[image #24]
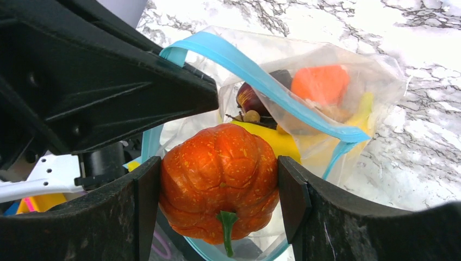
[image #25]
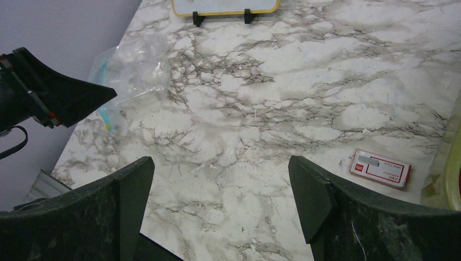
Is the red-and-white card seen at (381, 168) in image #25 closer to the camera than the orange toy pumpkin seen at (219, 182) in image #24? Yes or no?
no

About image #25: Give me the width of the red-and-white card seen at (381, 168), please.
0.037 metres

